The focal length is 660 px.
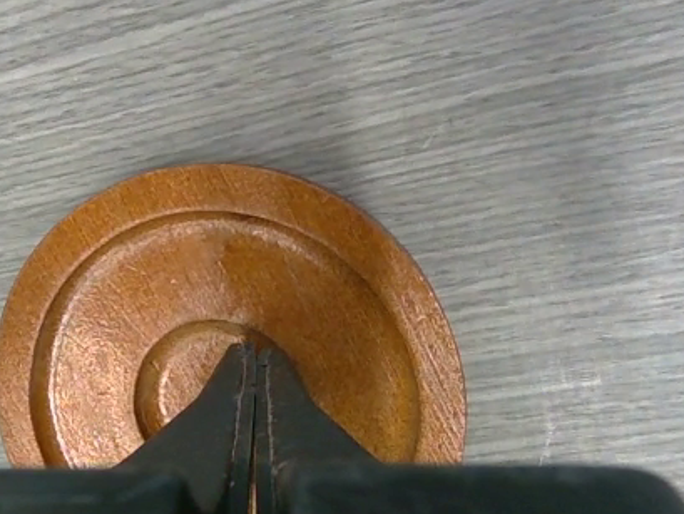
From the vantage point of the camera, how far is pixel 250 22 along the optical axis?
14.3 centimetres

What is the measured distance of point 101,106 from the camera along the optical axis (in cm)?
14.7

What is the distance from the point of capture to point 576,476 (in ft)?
0.117

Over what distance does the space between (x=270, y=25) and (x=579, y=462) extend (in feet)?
0.386

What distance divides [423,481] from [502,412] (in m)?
0.122

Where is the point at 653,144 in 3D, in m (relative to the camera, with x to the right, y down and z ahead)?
(0.062, -0.023, 0.141)

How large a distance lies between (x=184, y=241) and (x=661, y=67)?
104 mm

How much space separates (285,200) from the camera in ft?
0.455

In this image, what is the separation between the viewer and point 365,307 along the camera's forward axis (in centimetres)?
14.4

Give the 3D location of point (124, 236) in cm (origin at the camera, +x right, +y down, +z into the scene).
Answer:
(-4.8, -0.5, 14.2)

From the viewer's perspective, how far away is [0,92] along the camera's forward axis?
14.8 centimetres

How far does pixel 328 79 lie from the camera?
0.143m

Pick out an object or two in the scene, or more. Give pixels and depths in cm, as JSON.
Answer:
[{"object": "ringed wooden coaster", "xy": [229, 312], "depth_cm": 14.6}]

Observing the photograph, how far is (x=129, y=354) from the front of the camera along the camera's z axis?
0.148m
